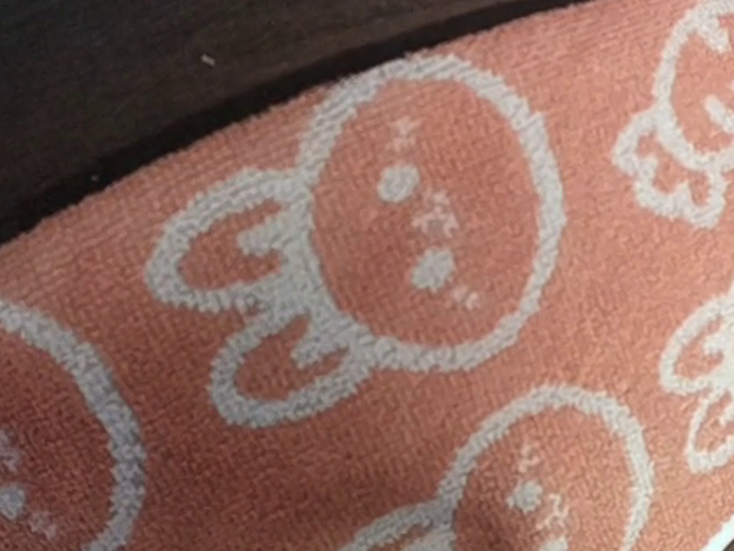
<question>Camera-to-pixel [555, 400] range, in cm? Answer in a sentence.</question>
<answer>The picture puts pixel [555, 400] at a depth of 10.0 cm.</answer>
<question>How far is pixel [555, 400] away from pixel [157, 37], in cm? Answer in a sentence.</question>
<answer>The segment joining pixel [555, 400] and pixel [157, 37] has a length of 9.3 cm.</answer>
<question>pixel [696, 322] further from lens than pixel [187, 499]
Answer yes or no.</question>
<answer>yes</answer>
